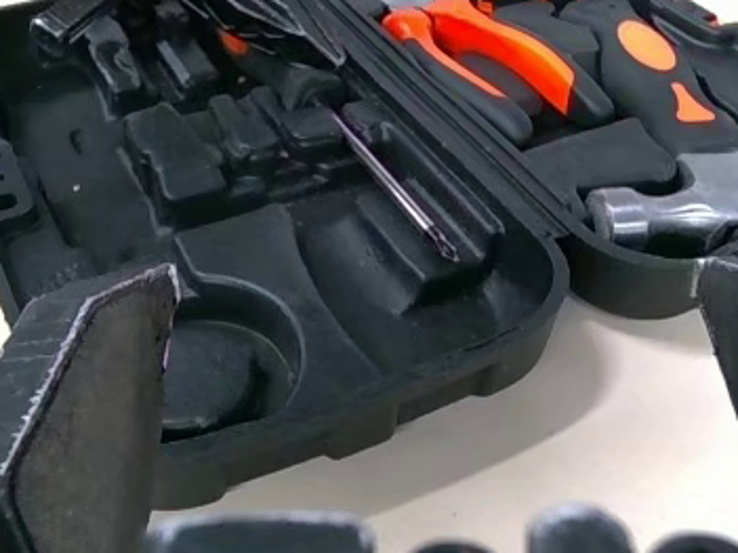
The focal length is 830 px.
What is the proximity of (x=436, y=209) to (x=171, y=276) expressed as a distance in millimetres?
177

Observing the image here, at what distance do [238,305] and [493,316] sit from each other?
0.075m

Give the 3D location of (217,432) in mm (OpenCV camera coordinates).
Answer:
(-35, 36, 195)

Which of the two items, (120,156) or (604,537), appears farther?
(120,156)

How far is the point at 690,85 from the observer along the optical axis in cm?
30.6

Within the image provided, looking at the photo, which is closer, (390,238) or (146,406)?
(146,406)

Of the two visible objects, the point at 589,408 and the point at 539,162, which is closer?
the point at 589,408

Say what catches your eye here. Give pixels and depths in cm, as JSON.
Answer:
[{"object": "hammer", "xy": [720, 196], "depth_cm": 27.0}]

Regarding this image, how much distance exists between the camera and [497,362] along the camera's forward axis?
0.712 ft

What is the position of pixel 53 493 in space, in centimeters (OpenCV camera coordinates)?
(-2.4, 1.7, 6.4)

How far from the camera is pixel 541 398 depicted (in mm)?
238

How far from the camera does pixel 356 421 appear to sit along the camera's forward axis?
0.204m

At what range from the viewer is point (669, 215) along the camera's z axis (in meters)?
0.263

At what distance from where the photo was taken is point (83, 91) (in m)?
0.322

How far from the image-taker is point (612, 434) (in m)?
0.230

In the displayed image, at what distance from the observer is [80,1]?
306 mm

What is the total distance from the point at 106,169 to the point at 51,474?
0.796ft

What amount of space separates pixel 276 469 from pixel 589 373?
0.099m
